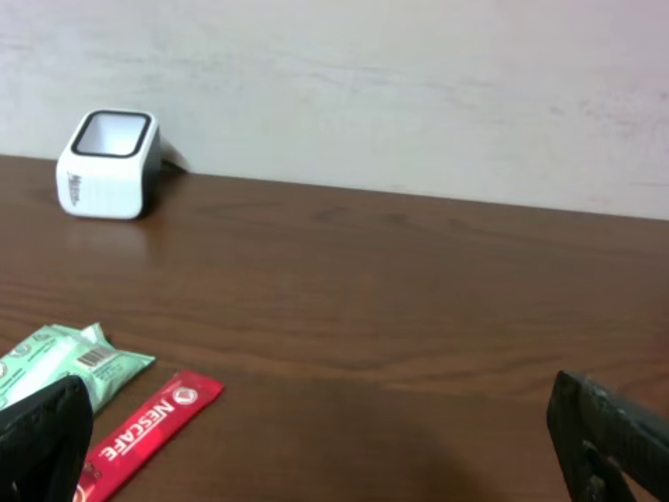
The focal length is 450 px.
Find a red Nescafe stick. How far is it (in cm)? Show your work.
Position in the image: (116, 458)
Endpoints: (127, 421), (155, 450)
Size in pixels = √((155 - 127)² + (450 - 421)²) = 40 px
Actual size ≈ 2.4 cm
Distance from the camera = focal length · actual size / size in pixels = 450 · 2.4 / 40 = 27.0 cm
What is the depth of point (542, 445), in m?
0.290
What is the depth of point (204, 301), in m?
0.384
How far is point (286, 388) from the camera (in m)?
0.312
